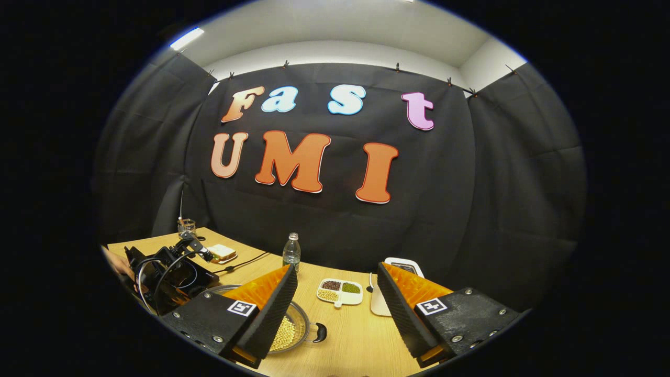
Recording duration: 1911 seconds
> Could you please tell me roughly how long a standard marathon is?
About 42.2 kilometres
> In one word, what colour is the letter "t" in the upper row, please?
Pink
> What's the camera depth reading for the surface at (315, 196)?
73.1 cm
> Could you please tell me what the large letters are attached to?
The black curtain backdrop
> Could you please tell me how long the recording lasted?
The recording lasted 1911 seconds.
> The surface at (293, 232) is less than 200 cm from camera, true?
yes
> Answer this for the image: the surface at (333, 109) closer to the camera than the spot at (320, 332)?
no
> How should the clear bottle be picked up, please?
Grip its sides gently, keeping it upright
